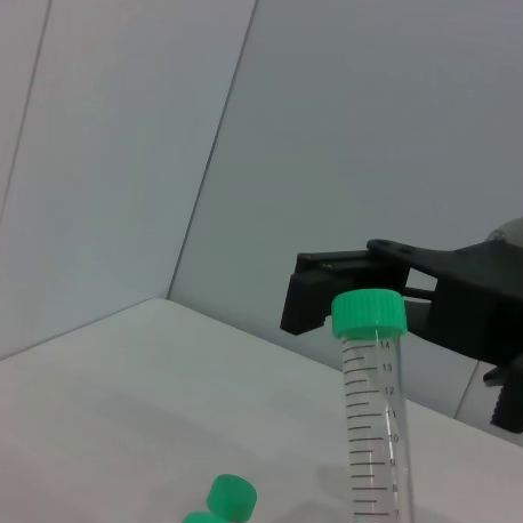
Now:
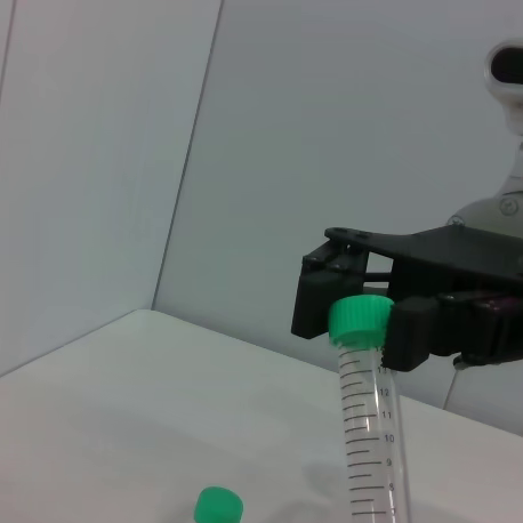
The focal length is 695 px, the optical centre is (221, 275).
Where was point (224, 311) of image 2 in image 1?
[239, 305]
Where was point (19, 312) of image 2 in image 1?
[39, 291]
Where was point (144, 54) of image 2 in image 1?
[180, 40]
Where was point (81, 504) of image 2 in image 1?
[93, 487]
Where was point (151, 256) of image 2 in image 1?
[170, 245]
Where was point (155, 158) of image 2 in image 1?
[182, 146]
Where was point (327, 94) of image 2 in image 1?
[359, 93]
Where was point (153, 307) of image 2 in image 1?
[169, 297]
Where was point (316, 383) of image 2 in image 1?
[329, 384]
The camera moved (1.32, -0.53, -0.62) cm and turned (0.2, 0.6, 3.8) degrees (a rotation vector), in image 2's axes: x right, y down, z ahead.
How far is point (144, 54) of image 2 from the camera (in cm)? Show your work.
In image 1: (180, 40)
Lens distortion: small
Without the rotation = (180, 40) rotated by (-0.2, -0.6, -3.8) degrees = (157, 46)
Disparity in x = 157 - 144 = 13 px
Pixels from centre = 157 - 221 = -64 px
Depth = (focal length * move right - pixels from centre * move ahead) / disparity = (695 * 1.32 - (-64) * (-0.62)) / 13 = (917.4 - 39.68) / 13 = 877.72 / 13 = 67.5 cm
